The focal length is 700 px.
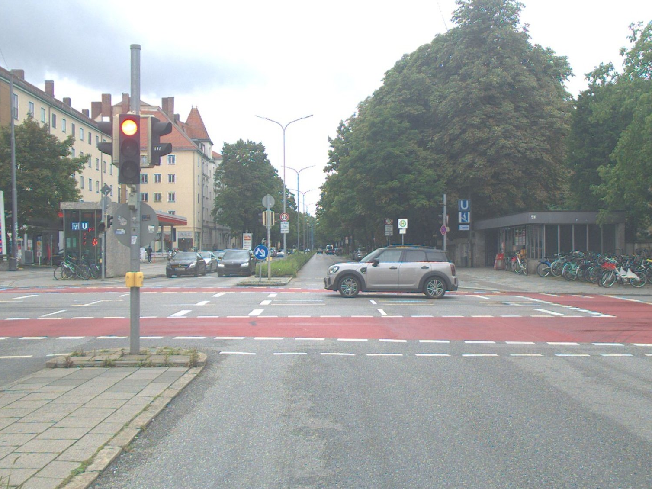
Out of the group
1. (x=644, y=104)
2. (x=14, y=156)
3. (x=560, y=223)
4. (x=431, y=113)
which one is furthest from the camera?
(x=431, y=113)

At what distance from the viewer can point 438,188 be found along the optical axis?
46.1m

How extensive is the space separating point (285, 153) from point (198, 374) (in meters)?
42.5

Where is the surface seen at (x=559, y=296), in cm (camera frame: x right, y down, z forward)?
(778, 165, 2309)

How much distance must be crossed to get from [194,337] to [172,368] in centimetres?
342

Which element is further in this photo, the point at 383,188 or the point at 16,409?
the point at 383,188

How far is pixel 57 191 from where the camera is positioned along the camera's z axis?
49.8 metres

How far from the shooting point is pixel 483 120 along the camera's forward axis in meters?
46.6

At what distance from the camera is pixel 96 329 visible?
13.7 meters

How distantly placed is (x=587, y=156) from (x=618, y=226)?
4.44 m

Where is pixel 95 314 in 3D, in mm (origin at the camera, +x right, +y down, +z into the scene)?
(-5466, 1582, 16684)

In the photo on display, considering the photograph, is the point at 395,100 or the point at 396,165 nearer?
the point at 396,165

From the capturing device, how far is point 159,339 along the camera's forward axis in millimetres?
12030

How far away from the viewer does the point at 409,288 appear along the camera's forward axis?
21701 mm

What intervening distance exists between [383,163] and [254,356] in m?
37.0

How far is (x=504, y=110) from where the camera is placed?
148 feet

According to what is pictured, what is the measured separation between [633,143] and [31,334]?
24.9 m

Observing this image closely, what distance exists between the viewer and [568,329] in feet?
44.3

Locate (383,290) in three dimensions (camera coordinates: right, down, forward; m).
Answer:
(1.78, 1.37, 21.77)

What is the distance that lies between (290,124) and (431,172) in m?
10.8

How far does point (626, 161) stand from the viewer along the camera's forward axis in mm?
30901

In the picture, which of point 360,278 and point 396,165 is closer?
point 360,278

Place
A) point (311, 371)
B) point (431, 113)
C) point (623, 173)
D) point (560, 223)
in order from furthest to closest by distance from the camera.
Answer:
1. point (431, 113)
2. point (560, 223)
3. point (623, 173)
4. point (311, 371)
